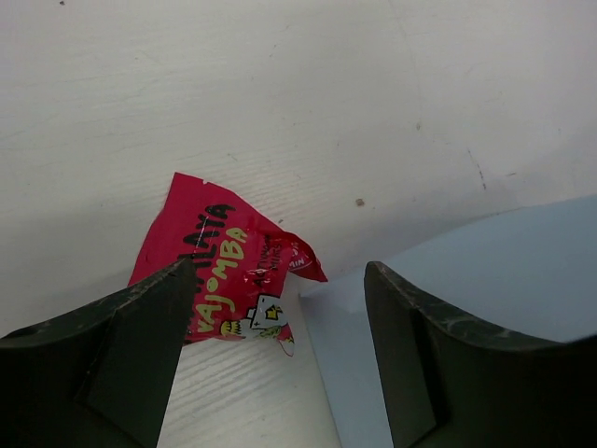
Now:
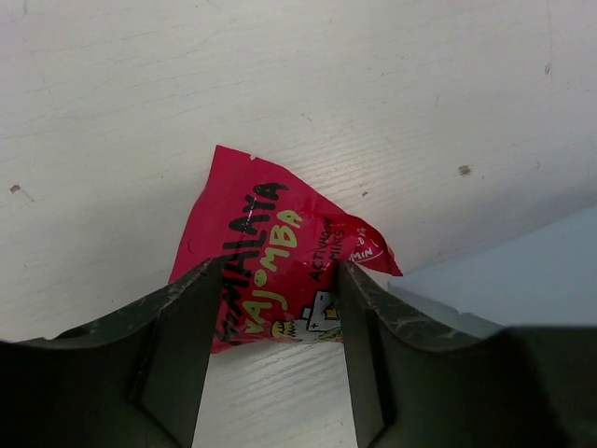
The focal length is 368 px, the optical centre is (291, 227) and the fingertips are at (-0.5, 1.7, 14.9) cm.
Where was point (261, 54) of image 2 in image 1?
[194, 102]
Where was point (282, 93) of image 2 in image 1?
[211, 136]
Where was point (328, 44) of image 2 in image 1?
[250, 97]
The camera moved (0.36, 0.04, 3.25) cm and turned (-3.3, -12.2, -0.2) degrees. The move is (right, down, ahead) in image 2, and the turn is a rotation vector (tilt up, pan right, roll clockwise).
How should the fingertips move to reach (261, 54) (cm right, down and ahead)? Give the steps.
Match in image 1: (194, 102)
Lens distortion: small
Corrected for the turn = (194, 102) rotated by (3.3, 12.2, 0.2) degrees = (274, 82)
Shift in y = 82 − 54 = 28 px
Pixels from centre = 82 − 227 = -145 px
Depth = (focal length × move down − pixels from centre × move ahead) ÷ shift = (368 × 0.04 − (-145) × 3.25) ÷ 28 = (14.72 − (-471.25)) ÷ 28 = 485.97 ÷ 28 = 17.4 cm
Right of the camera = (x − centre x) × depth ÷ focal length = (261 − 291) × 17.4 ÷ 368 = -1.4 cm
Down from the camera = (y − centre y) × depth ÷ focal length = (54 − 227) × 17.4 ÷ 368 = -8.2 cm
From the fingertips = (right, down, depth) − fingertips = (-1.4, -8.2, 17.4) − (-0.5, 1.7, 14.9) = (-0.9, -9.9, 2.5) cm
Would the fingertips close on that exact spot? no
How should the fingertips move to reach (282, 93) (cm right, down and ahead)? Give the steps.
Match in image 1: (211, 136)
Lens distortion: small
Corrected for the turn = (211, 136) rotated by (3.3, 12.2, 0.2) degrees = (290, 115)
Shift in y = 115 − 93 = 22 px
Pixels from centre = 115 − 227 = -112 px
Depth = (focal length × move down − pixels from centre × move ahead) ÷ shift = (368 × 0.04 − (-112) × 3.25) ÷ 22 = (14.72 − (-364)) ÷ 22 = 378.72 ÷ 22 = 17.2 cm
Right of the camera = (x − centre x) × depth ÷ focal length = (282 − 291) × 17.2 ÷ 368 = -0.4 cm
Down from the camera = (y − centre y) × depth ÷ focal length = (93 − 227) × 17.2 ÷ 368 = -6.3 cm
From the fingertips = (right, down, depth) − fingertips = (-0.4, -6.3, 17.2) − (-0.5, 1.7, 14.9) = (0.1, -8.0, 2.3) cm
Would the fingertips close on that exact spot? no
